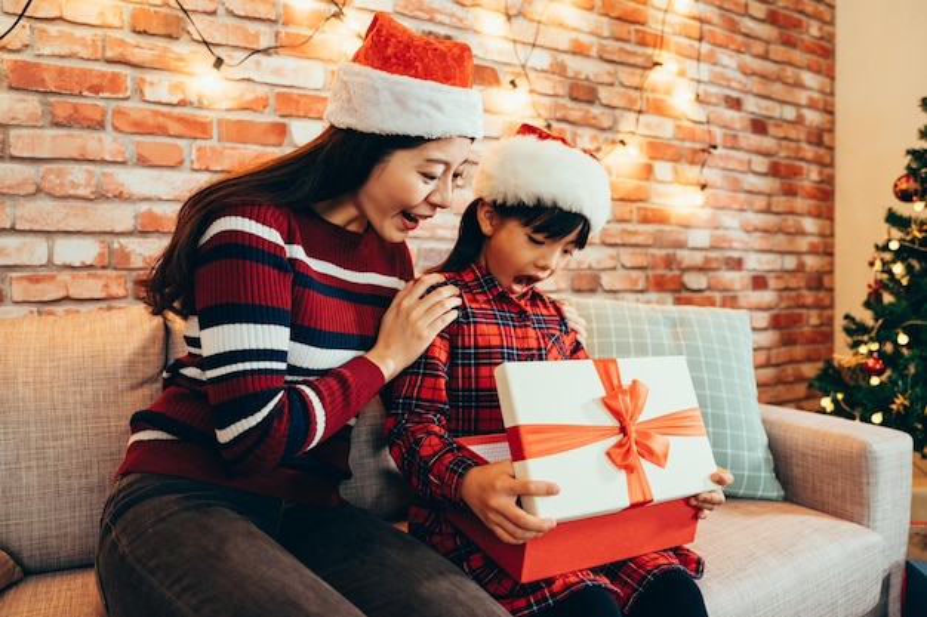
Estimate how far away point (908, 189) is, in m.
2.307
